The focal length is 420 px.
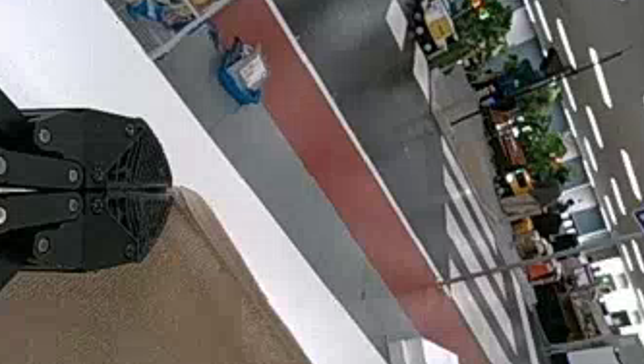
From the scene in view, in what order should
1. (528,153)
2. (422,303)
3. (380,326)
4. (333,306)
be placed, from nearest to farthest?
(333,306) → (380,326) → (422,303) → (528,153)

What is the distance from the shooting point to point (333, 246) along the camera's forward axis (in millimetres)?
2293

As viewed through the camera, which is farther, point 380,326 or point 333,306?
point 380,326

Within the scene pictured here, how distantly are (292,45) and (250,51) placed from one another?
928mm

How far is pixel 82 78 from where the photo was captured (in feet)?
1.07

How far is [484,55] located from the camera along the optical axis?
8.25 m

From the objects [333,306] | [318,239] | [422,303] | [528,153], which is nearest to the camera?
[333,306]

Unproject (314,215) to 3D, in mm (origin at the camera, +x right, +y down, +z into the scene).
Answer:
(-43, 182, 2237)

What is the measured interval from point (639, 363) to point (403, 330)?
289.94 inches

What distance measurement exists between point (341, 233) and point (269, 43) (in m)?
1.23

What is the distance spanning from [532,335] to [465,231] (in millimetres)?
3100

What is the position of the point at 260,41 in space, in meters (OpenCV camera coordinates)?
(-0.363, -0.819, 2.450)

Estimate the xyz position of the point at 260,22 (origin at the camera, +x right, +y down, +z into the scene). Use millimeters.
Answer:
(-377, -968, 2546)

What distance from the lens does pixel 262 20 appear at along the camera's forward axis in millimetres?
2597

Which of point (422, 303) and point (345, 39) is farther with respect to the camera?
point (345, 39)

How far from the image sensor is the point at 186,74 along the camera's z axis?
5.703 ft

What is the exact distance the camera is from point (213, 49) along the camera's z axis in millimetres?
1994

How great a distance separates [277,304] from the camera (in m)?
0.43

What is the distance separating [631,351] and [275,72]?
8568 millimetres

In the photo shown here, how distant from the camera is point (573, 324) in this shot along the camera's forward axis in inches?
313.09

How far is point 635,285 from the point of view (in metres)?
7.92

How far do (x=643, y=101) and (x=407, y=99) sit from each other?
3492mm

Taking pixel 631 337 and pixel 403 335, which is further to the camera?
pixel 631 337
